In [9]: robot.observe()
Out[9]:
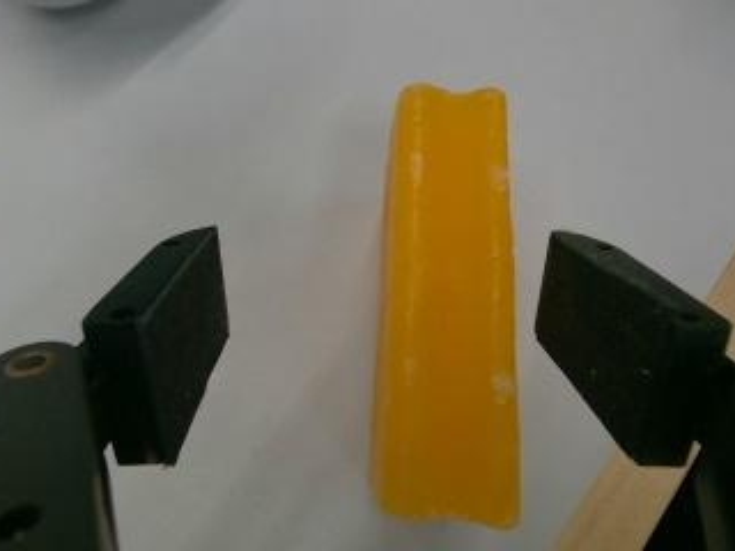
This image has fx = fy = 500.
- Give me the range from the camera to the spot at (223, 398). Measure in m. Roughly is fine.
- approximately 0.17 metres
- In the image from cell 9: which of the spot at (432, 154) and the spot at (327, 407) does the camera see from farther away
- the spot at (327, 407)
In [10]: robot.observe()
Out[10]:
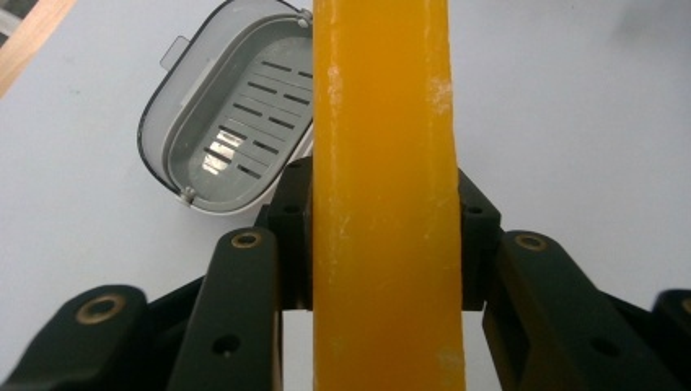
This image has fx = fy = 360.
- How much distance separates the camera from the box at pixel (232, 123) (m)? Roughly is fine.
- approximately 0.20 metres
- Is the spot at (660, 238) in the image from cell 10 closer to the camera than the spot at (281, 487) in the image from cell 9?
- no
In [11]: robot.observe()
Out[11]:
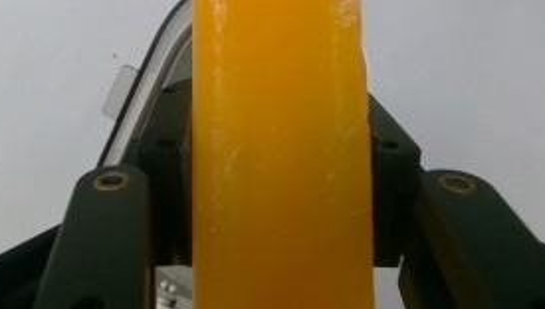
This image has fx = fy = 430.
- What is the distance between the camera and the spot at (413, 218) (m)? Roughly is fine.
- approximately 0.08 metres
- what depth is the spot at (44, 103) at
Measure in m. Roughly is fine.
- approximately 0.21 metres
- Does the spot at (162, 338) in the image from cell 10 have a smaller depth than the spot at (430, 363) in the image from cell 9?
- yes
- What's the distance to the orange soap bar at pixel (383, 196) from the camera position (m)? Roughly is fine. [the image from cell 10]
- approximately 0.07 metres
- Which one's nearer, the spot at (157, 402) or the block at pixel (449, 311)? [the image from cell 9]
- the spot at (157, 402)
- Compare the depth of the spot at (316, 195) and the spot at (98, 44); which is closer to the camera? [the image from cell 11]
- the spot at (316, 195)
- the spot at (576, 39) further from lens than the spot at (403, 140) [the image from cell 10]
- yes
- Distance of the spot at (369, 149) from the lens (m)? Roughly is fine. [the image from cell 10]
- approximately 0.07 metres
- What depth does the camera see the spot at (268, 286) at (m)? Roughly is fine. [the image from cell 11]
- approximately 0.07 metres
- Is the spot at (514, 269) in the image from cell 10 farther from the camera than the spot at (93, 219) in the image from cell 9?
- no
